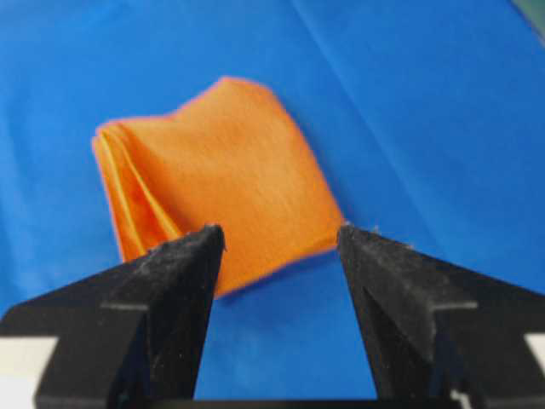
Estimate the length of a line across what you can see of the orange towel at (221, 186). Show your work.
Physical span ≈ 14.6 cm
Edge pixels: (115, 228), (311, 152)
Apparent span = √((311 - 115)² + (228 - 152)²) = 210 px
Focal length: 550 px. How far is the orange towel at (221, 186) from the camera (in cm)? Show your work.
Distance = focal length · physical span / apparent span = 550 · 14.6 / 210 = 38.2 cm
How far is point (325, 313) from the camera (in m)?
0.354
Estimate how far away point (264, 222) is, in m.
0.374
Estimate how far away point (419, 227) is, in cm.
37.8
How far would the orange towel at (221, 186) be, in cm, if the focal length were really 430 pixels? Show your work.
Distance = focal length · physical span / apparent span = 430 · 14.6 / 210 = 29.9 cm
